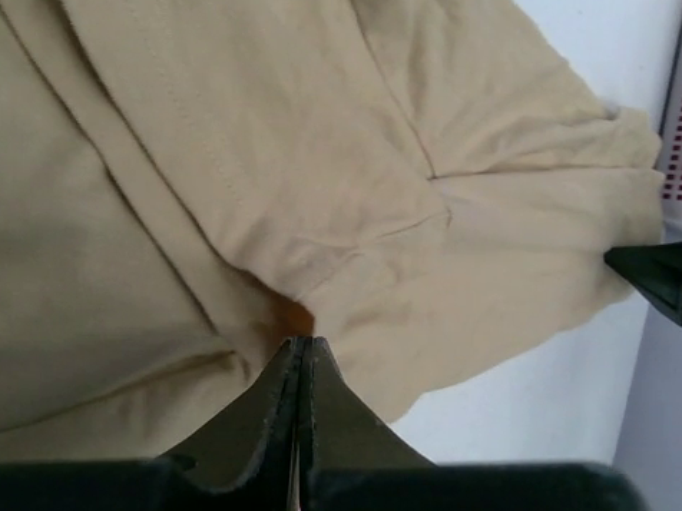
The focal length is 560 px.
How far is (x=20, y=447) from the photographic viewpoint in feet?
0.442

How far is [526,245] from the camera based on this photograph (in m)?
0.354

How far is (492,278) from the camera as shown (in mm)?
330

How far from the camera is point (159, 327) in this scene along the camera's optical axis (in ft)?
0.514

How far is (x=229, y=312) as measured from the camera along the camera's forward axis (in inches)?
6.84

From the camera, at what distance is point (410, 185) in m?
0.215

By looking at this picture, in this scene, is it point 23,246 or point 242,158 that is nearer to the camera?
point 23,246

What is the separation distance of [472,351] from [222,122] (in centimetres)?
22.2

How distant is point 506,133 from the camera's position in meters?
0.299

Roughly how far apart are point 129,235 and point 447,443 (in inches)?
9.94

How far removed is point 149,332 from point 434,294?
159mm

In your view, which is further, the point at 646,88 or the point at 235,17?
the point at 646,88

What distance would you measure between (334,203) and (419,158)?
0.058m

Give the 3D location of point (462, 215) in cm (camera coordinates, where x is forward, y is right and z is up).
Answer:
(27.1, 5.9, 1.9)

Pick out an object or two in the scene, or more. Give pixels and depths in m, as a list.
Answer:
- cloth (156, 188): 0.151 m

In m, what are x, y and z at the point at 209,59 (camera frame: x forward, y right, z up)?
(0.156, -0.037, 0.055)

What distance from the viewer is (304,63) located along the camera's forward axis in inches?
7.04

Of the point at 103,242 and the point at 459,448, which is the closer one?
the point at 103,242
